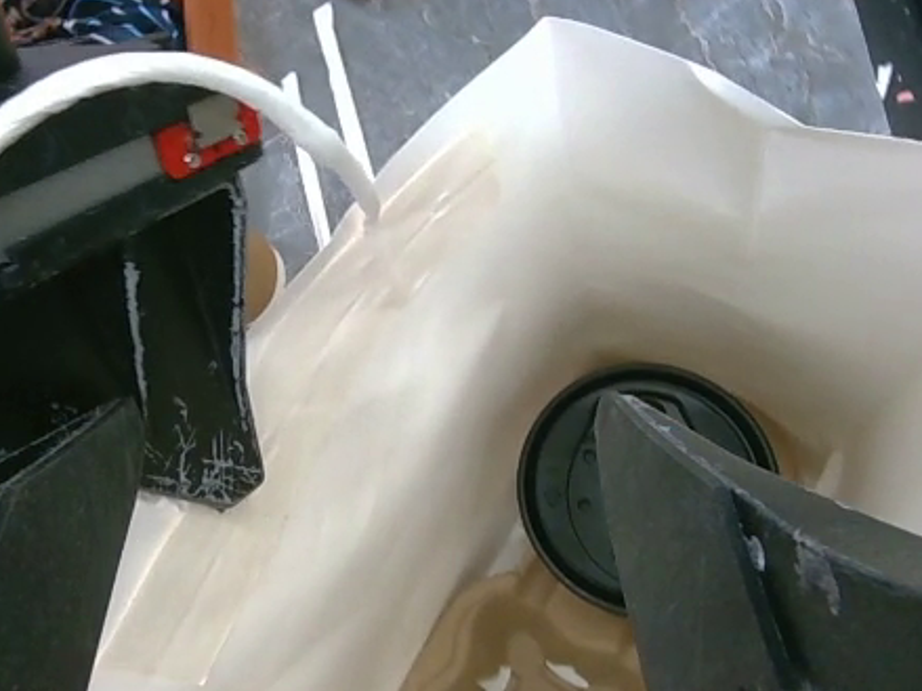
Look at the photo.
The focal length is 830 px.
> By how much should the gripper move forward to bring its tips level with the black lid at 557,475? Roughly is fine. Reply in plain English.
Still 6cm.
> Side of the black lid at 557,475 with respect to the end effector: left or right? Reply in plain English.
The answer is right.
